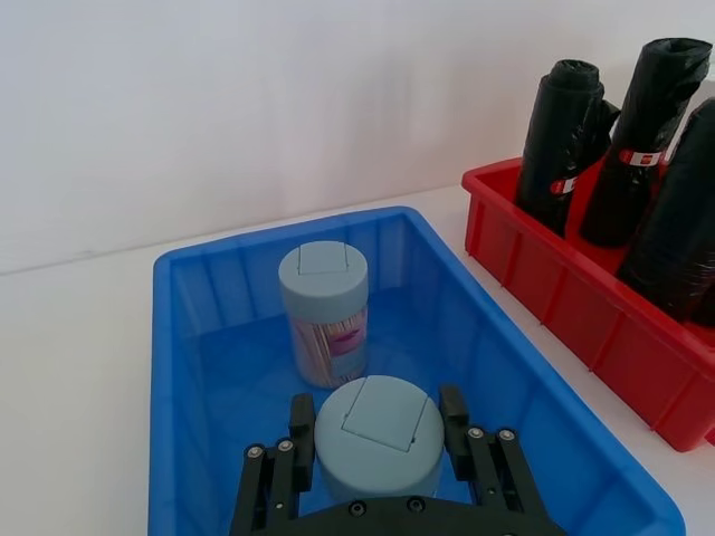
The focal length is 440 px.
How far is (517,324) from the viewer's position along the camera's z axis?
32.6cm

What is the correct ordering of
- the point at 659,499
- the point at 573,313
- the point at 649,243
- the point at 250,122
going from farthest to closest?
1. the point at 250,122
2. the point at 573,313
3. the point at 649,243
4. the point at 659,499

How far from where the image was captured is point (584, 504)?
0.604ft

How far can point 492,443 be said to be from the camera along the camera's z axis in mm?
157

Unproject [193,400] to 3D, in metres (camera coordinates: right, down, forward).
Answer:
(-0.087, 0.073, 0.231)

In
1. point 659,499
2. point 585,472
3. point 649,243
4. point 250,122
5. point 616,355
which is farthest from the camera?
point 250,122

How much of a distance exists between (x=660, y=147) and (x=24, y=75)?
0.453 meters

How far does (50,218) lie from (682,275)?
0.442 meters

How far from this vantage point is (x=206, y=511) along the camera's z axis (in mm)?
192

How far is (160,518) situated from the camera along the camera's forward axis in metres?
0.148

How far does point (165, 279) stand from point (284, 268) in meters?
0.071

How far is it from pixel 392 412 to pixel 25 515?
0.205m

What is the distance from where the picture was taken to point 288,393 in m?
0.271

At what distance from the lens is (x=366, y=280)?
0.235m

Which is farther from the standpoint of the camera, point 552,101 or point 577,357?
point 577,357

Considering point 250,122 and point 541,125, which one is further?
point 250,122

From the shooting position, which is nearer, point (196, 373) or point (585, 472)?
point (585, 472)

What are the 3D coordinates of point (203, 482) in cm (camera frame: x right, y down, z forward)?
(-7.2, 10.2, 20.2)

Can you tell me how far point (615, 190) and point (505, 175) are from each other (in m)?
0.087

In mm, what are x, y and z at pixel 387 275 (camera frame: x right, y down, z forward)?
(21, 11, 339)

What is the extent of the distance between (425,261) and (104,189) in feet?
0.872

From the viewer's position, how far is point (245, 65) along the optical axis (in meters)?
0.343

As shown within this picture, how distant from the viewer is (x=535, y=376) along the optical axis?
200mm
